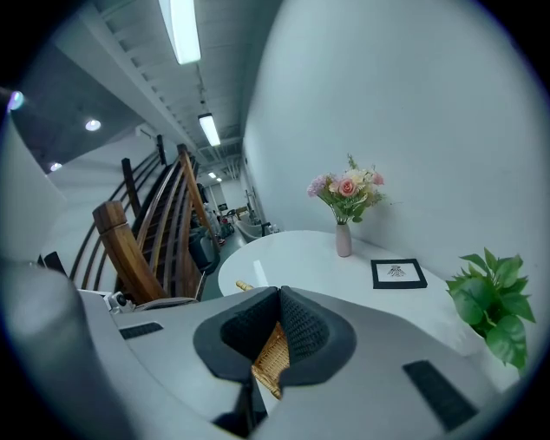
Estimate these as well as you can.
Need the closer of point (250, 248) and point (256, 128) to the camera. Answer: point (250, 248)
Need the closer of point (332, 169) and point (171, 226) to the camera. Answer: point (332, 169)
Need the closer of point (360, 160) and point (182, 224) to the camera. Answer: point (360, 160)
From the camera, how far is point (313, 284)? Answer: roughly 0.382m
